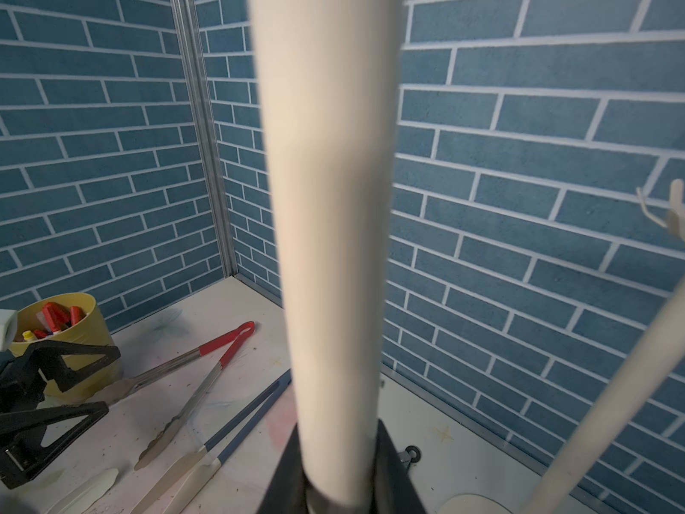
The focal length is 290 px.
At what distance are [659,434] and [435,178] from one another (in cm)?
39.4

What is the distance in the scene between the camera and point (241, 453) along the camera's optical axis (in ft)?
1.42

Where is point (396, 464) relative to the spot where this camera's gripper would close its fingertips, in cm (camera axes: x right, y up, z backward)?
(1.6, 0.5, 2.2)

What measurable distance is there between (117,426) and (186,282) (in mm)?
391

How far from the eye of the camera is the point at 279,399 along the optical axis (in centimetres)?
52.1

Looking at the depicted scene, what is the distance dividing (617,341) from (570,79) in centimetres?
28.2

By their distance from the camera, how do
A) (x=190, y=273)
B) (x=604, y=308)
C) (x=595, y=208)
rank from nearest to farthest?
(x=595, y=208)
(x=604, y=308)
(x=190, y=273)

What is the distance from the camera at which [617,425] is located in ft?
0.67

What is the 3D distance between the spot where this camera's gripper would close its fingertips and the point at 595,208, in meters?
0.38

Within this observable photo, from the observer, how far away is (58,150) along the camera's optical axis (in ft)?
1.69

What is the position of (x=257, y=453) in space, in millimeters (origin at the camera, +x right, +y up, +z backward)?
(-132, -285, -436)

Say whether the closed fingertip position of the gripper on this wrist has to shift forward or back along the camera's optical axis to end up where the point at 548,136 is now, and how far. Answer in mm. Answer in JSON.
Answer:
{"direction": "forward", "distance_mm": 242}

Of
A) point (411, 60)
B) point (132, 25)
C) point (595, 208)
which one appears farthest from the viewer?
point (132, 25)

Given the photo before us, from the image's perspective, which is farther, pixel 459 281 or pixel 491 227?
pixel 459 281

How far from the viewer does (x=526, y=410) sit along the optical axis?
1.490 ft

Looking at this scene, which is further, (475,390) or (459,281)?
(475,390)

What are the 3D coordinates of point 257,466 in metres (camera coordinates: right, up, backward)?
(-0.129, -0.293, -0.420)

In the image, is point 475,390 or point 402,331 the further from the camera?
point 402,331

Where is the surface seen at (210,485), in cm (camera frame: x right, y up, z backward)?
(-18.8, -30.4, -39.4)

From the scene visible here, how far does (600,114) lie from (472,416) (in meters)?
0.46

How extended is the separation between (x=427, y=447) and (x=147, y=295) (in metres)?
0.71

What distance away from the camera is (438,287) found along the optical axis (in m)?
0.49

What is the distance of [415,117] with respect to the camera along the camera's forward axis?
42.0 centimetres

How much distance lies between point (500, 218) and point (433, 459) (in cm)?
35.5

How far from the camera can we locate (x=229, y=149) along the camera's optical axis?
2.293 feet

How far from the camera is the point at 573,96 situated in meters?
0.31

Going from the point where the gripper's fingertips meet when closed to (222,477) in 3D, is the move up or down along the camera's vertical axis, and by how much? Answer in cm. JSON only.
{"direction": "down", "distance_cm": 24.5}
